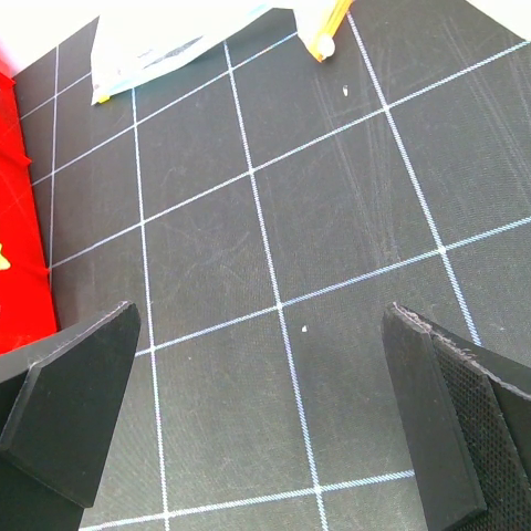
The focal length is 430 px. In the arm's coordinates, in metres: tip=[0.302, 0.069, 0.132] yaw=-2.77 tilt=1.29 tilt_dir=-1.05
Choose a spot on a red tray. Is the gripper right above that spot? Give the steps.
Red tray: at (12, 303)
Going straight down, the gripper lands at: (358, 365)
Gap right in the image: about -0.247 m
Gap up in the image: about 0.054 m
Image right, in the arm's axes = (cos(yaw), sin(yaw)) = (cos(-2.77), sin(-2.77)) = (-0.932, -0.363)
Image up, in the arm's axes = (-sin(yaw), cos(yaw)) = (0.363, -0.932)
Move = gap right * image right + gap up * image up = -0.247 * (-0.932, -0.363) + 0.054 * (0.363, -0.932) = (0.250, 0.039) m
Target = tip + move = (0.302, 0.069) + (0.250, 0.039) = (0.552, 0.108) m
Distance to move = sqrt(0.250^2 + 0.039^2) = 0.253 m
Lined up (within 0.02 m)? 0.253 >= 0.02, so no
